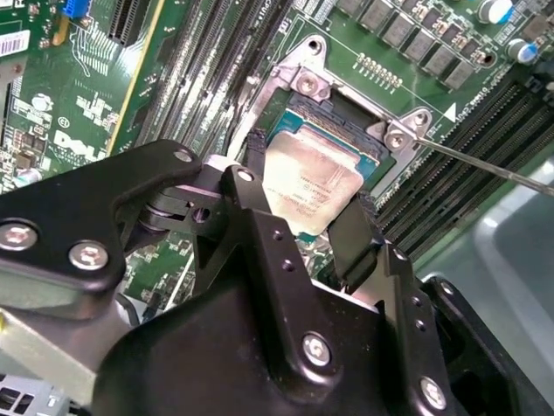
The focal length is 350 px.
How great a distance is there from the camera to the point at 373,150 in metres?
0.157

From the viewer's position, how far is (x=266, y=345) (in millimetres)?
65

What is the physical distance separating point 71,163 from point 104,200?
122mm

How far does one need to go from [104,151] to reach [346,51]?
122mm

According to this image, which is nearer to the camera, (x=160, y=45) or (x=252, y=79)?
(x=160, y=45)

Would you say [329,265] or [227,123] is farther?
[329,265]

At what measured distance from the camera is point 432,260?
0.195 metres

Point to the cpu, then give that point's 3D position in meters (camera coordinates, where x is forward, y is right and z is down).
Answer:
[302, 196], at (0.148, 0.011, -0.005)

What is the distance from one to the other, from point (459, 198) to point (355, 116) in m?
0.069

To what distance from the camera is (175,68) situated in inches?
5.59

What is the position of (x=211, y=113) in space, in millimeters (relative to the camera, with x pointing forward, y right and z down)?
(153, -29, -42)

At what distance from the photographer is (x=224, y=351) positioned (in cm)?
6.1

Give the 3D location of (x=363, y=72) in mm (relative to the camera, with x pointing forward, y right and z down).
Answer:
(142, 35, -55)

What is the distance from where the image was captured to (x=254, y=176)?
114mm

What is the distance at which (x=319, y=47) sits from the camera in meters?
0.138

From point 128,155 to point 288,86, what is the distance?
0.078m

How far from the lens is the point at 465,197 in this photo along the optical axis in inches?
6.76

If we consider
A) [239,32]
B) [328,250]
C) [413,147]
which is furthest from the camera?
[328,250]
